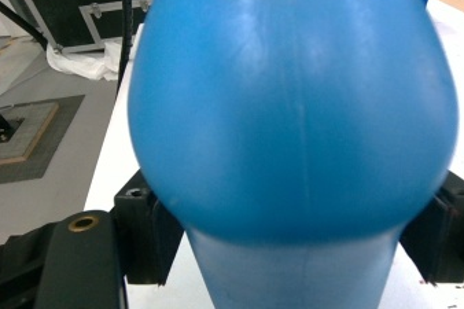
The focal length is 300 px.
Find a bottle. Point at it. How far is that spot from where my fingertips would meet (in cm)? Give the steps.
Where the fingertips would meet: at (280, 166), depth ≈ 11.2 cm
Bottle: at (294, 117), depth ≈ 4.6 cm
Forward = object depth - fingertip depth = 4.6 - 11.2 = -6.6 cm
Right of the fingertips ≈ -0.3 cm
Down from the fingertips ≈ -1.2 cm
Total distance = sqrt(forward^2 + right^2 + down^2) = sqrt((-6.6)^2 + (-0.3)^2 + (-1.2)^2) = 6.7 cm
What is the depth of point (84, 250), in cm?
5.8
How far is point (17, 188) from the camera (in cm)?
115.8
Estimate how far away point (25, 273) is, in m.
0.060
